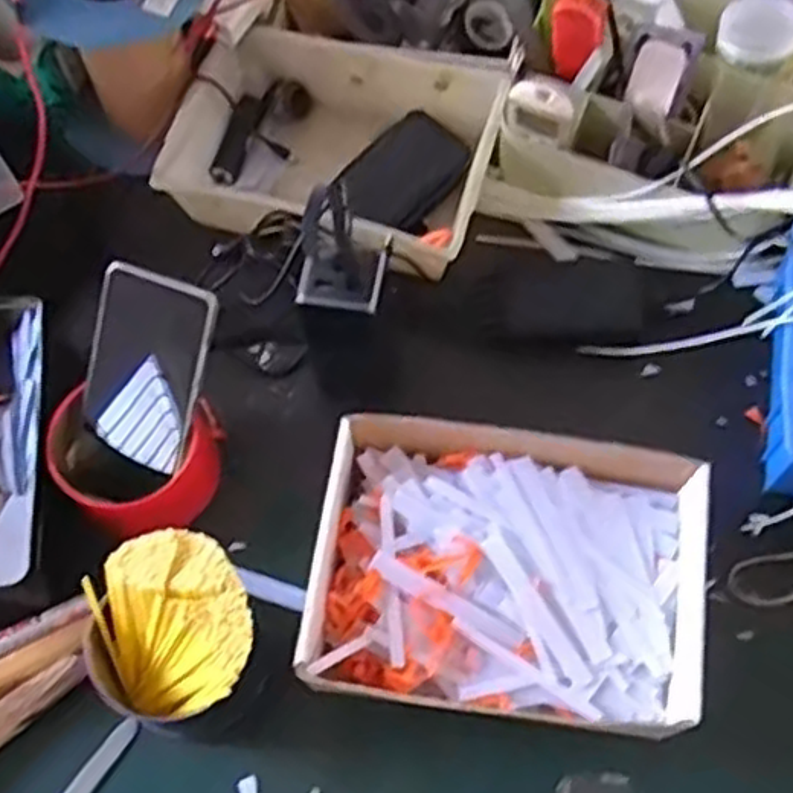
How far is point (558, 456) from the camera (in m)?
0.560
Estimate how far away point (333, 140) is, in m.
0.706
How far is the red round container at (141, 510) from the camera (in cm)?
63.0
